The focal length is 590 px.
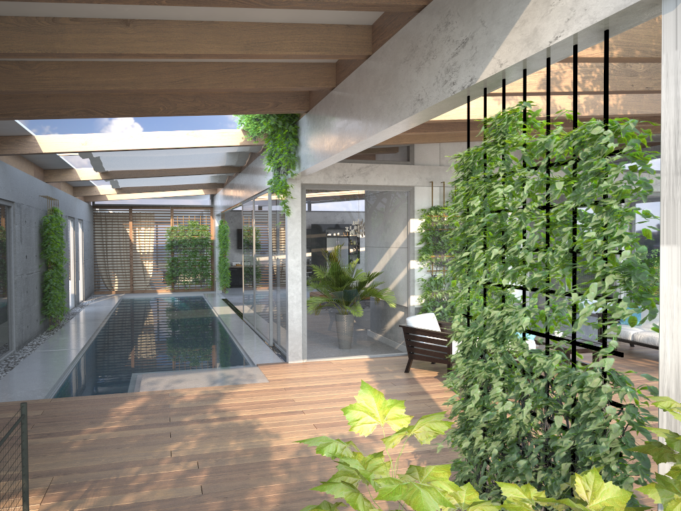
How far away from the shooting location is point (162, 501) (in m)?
4.11

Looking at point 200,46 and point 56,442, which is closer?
point 200,46

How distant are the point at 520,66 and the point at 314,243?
19.6ft

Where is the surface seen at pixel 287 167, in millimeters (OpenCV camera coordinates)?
(-718, -1196, 8004)

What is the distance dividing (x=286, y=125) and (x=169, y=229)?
14.3 meters

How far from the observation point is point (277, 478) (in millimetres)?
4490

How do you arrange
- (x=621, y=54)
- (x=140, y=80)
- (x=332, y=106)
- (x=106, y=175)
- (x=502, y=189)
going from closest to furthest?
(x=502, y=189)
(x=621, y=54)
(x=140, y=80)
(x=332, y=106)
(x=106, y=175)

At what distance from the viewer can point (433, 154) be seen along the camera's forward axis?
30.6 feet

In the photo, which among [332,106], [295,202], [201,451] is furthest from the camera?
[295,202]

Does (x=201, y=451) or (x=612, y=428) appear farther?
(x=201, y=451)

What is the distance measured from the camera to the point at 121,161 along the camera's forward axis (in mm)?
11755

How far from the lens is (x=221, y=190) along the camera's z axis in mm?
18455

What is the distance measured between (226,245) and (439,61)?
53.1ft

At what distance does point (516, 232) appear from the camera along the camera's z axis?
3.16 meters

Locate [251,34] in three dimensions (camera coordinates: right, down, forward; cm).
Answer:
(-73, -180, 482)

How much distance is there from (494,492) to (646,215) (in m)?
1.63

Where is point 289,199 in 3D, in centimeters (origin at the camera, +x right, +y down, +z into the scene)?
(-75, -81, 864)

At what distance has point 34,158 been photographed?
433 inches

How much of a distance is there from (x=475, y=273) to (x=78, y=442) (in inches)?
155

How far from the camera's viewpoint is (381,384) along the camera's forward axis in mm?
7373

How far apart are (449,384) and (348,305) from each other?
536cm

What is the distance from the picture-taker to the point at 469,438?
3.60 m

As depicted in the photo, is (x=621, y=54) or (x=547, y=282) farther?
(x=621, y=54)
